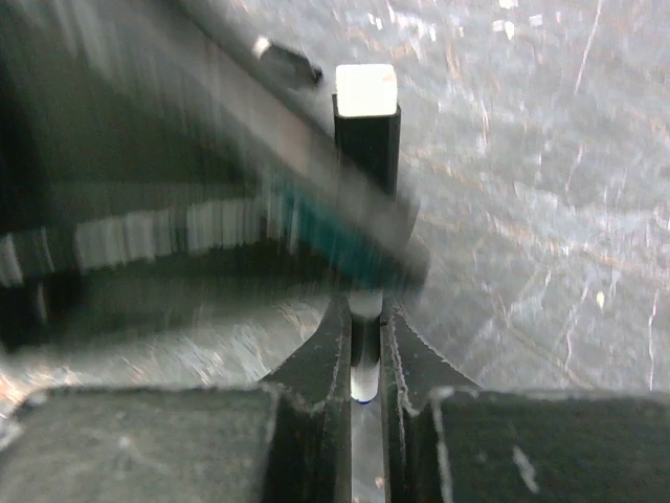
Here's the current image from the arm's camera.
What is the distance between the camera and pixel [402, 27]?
About 9.8 in
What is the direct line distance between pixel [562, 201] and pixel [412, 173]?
About 2.6 in
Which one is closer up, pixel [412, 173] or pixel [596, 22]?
Pixel [412, 173]
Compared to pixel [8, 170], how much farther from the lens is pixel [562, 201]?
About 4.6 in
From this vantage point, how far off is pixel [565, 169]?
About 7.7 in
